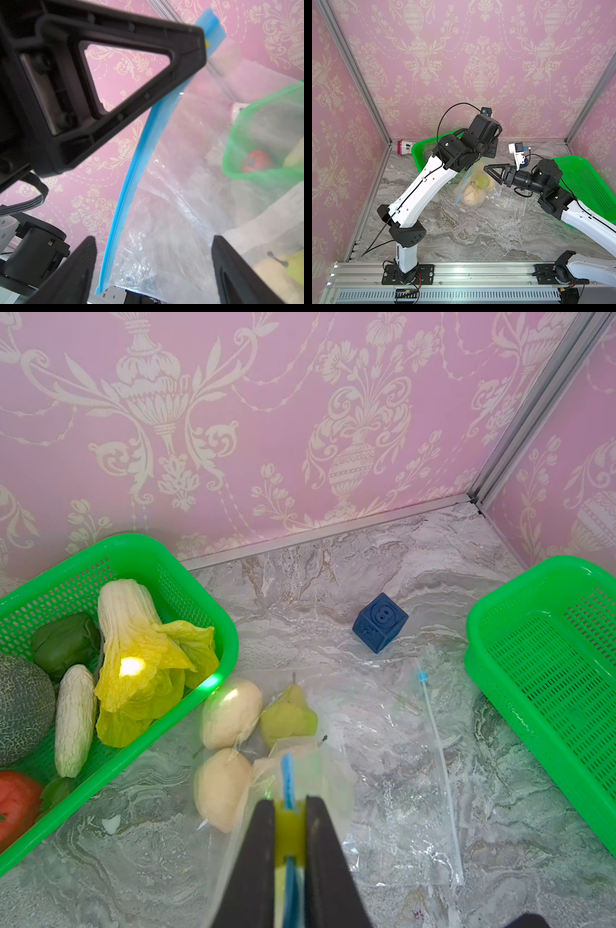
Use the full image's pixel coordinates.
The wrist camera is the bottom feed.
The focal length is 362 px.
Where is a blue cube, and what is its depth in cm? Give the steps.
Location: (380, 621)
Edges: (361, 641), (396, 605)
Size in the image = √((396 - 361)² + (641 - 605)²) = 50 px
Real size ≈ 7.3 cm
Depth = focal length × real size / size in the image = 362 × 7.3 / 50 = 52.9 cm
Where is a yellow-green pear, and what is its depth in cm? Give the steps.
Location: (288, 720)
Edges: (260, 733), (309, 706)
Size in the image = √((309 - 260)² + (733 - 706)²) = 56 px
Real size ≈ 6.6 cm
Depth = focal length × real size / size in the image = 362 × 6.6 / 56 = 42.7 cm
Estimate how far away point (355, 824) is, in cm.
44.6
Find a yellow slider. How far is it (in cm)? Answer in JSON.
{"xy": [288, 827], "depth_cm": 8.9}
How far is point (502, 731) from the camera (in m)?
0.51
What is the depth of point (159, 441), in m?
0.45
